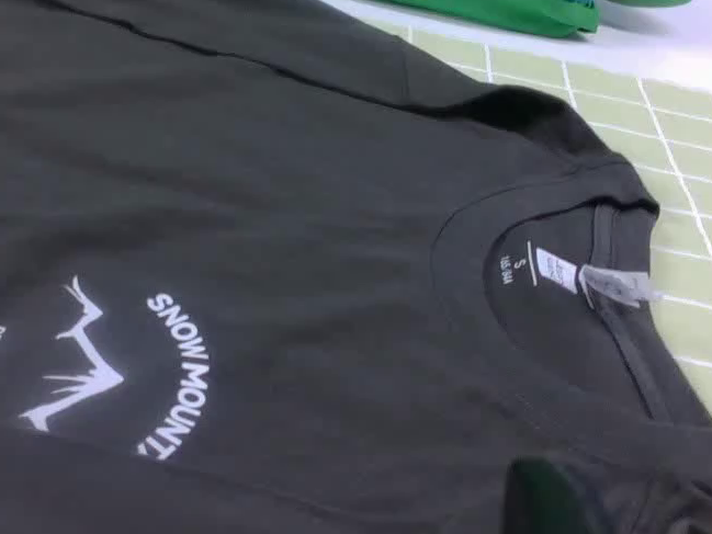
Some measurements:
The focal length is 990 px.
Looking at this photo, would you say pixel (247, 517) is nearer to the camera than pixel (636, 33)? Yes
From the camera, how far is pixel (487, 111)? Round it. 21 inches
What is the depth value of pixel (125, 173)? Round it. 16 inches
